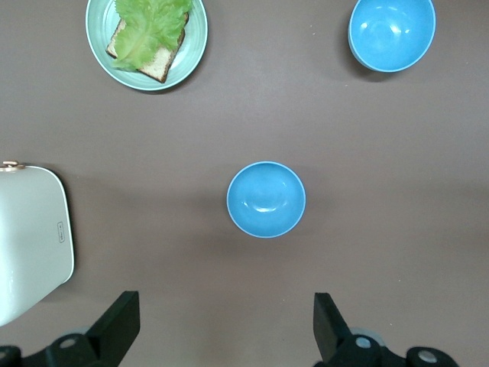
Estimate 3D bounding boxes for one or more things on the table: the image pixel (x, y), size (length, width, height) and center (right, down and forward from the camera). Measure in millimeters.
- blue bowl: [265, 199], [137, 135, 30], [39, 29, 545] mm

